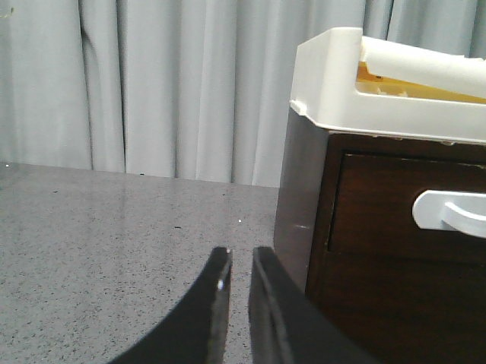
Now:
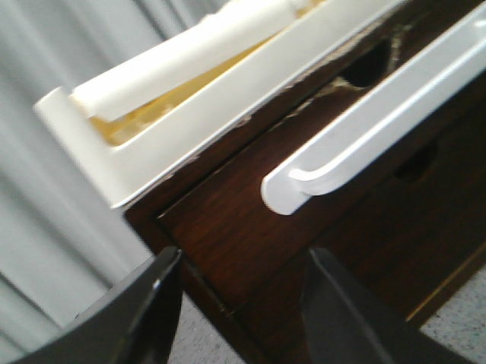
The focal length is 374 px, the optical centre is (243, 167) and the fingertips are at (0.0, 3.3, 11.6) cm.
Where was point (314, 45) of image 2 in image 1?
out of view
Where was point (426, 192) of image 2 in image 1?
out of view
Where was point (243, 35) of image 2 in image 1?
out of view
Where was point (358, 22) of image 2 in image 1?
out of view
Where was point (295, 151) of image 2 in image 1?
[462, 191]
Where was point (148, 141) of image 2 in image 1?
[379, 104]
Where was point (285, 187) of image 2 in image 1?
[435, 208]
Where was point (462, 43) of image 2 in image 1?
out of view
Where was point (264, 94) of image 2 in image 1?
[473, 138]
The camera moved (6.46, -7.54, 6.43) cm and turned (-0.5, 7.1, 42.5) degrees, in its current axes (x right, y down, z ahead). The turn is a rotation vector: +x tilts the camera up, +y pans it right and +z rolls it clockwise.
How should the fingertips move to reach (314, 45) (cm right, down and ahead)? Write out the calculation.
Match in image 1: out of view, so can't triangulate
Depth ~ 23.0 cm
Right of the camera = (x - centre x) * depth / focal length = (314 - 243) * 23.0 / 374 = 4.4 cm
Down from the camera = (y - centre y) * depth / focal length = (45 - 167) * 23.0 / 374 = -7.5 cm
Offset = (right, down, depth) - fingertips = (4.4, -7.5, 23.0) - (0.0, 3.3, 11.6) = (4.4, -10.8, 11.4) cm
Between the fingers? no
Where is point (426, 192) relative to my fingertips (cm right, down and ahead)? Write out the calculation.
Match in image 1: out of view, so can't triangulate
Depth ~ 26.1 cm
Right of the camera ~ 12.6 cm
Down from the camera ~ 1.8 cm
Offset = (right, down, depth) - fingertips = (12.6, 1.8, 26.1) - (0.0, 3.3, 11.6) = (12.6, -1.5, 14.5) cm
Between the fingers? no
